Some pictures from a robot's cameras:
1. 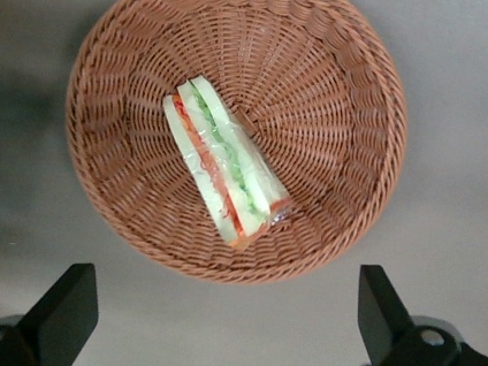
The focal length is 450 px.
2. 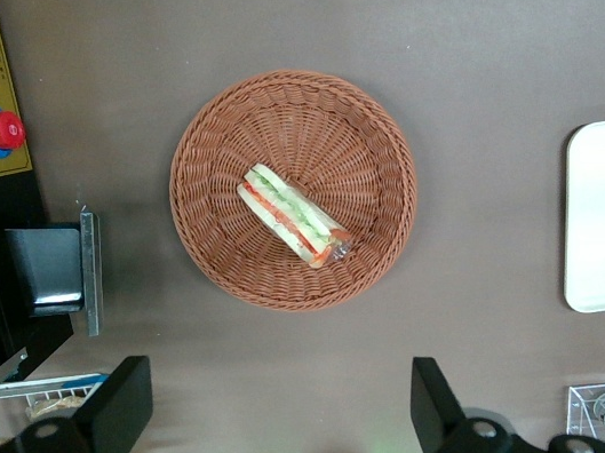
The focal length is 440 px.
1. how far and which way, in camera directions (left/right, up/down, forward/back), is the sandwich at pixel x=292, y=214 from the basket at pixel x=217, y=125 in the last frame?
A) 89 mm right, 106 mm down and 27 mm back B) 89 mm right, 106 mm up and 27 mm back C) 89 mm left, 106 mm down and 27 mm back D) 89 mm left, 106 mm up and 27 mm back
A
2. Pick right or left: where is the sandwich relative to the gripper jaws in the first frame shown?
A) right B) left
B
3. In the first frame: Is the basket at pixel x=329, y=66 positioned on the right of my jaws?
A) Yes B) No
A
